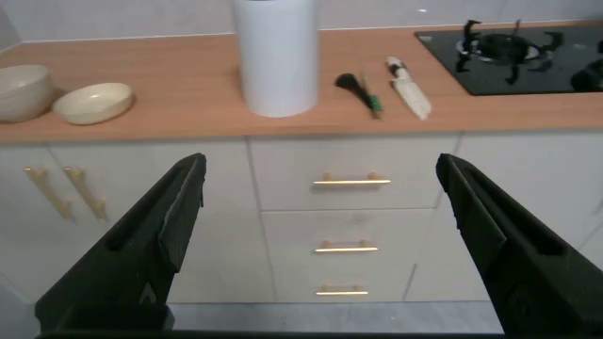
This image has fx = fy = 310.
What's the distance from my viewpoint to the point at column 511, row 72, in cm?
65.3 cm.
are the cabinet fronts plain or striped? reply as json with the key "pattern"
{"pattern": "plain"}
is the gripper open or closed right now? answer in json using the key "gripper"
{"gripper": "open"}
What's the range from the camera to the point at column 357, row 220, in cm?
69.1 cm.
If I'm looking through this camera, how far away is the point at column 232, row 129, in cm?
51.7 cm.
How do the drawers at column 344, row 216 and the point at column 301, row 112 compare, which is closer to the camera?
The point at column 301, row 112.
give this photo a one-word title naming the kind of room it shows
kitchen
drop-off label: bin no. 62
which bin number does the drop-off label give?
bin no. 62
